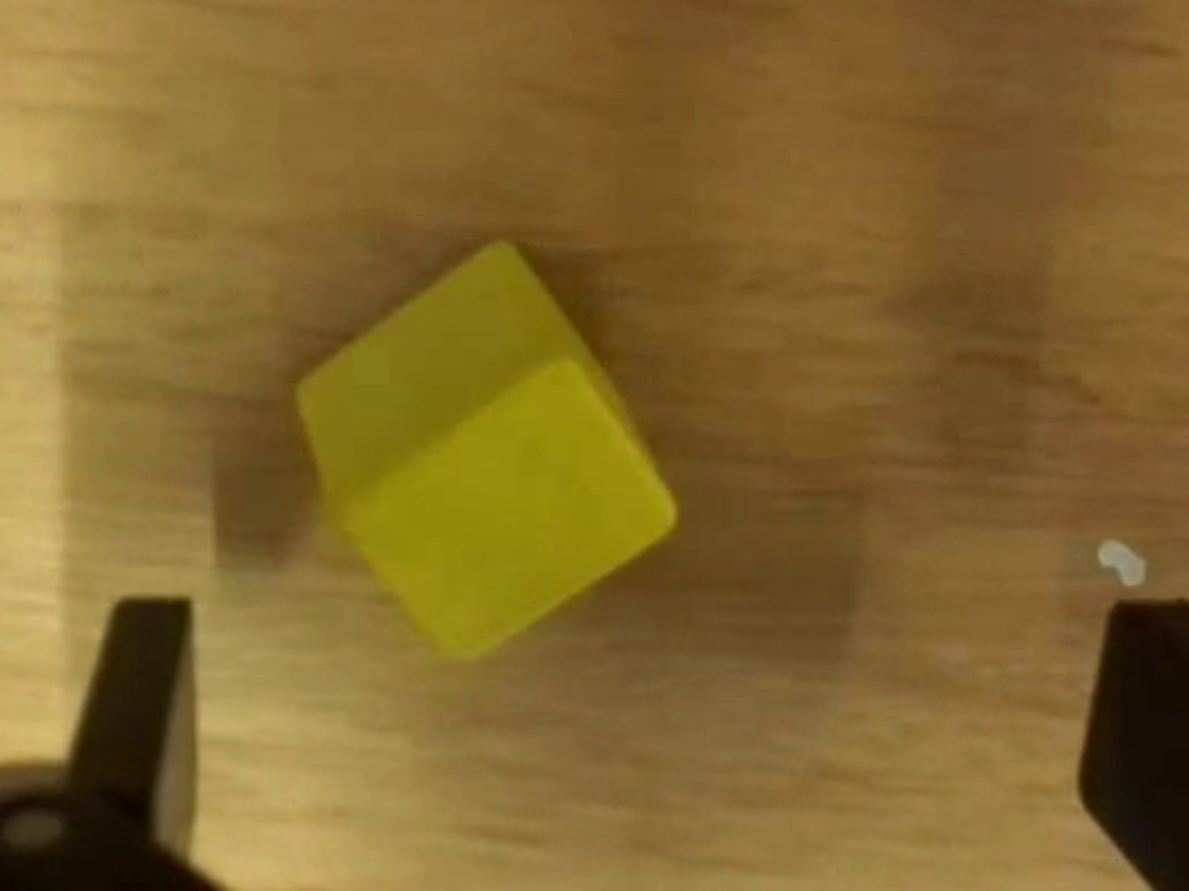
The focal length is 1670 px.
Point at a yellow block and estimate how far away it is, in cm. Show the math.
Pixel: (479, 470)
Endpoints: (381, 320), (571, 601)
Size in the image = sqrt((571 - 381)^2 + (601 - 320)^2) = 339 px
True size ≈ 3.5 cm
Distance = focal length * true size / size in the image = 1670 * 3.5 / 339 = 17.2 cm
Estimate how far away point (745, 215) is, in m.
0.17
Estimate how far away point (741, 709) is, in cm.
18.6
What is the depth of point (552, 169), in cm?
16.8
